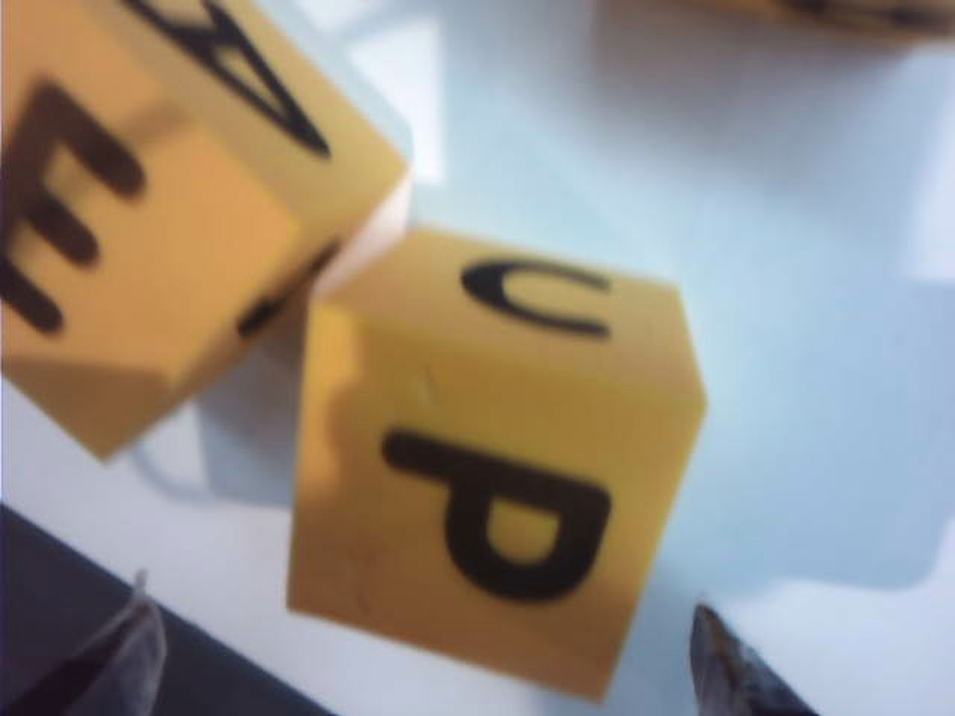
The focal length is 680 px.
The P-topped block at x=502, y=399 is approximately 5.1 centimeters in width.
